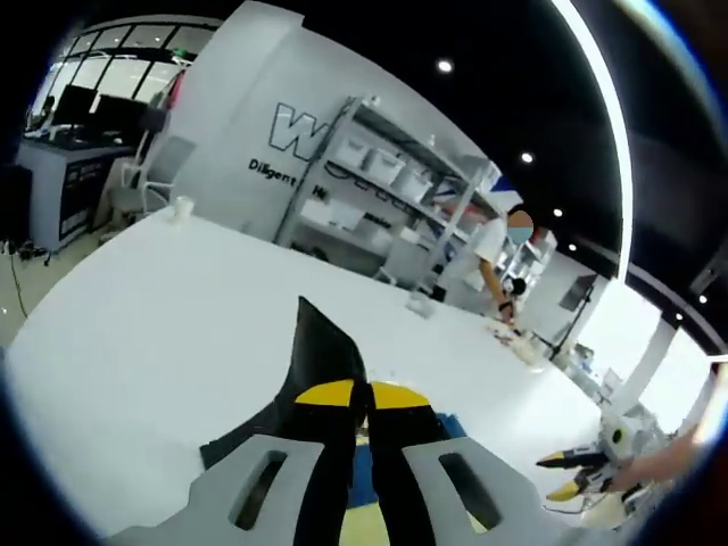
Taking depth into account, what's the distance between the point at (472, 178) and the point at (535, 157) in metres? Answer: 1.43
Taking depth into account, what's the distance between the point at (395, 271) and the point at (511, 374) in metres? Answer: 1.63
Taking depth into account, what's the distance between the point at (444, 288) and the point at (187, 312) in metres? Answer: 1.42
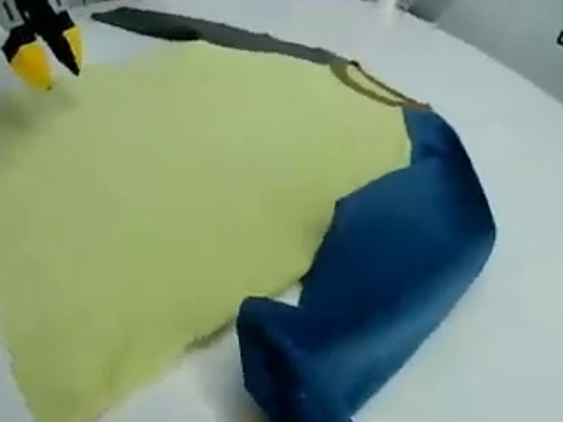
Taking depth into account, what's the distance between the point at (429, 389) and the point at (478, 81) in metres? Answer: 0.62
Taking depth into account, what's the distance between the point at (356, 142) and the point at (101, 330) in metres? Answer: 0.24
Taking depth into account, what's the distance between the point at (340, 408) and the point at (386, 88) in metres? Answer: 0.39
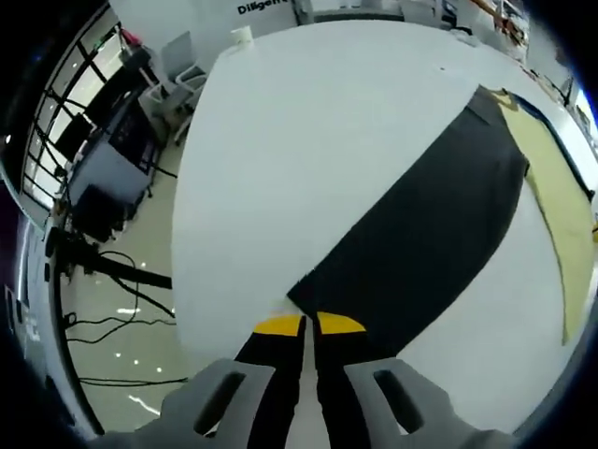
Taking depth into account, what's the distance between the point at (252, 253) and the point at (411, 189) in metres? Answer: 0.15
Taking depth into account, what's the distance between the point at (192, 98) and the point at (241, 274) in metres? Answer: 1.76
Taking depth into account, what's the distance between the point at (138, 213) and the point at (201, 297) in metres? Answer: 1.87
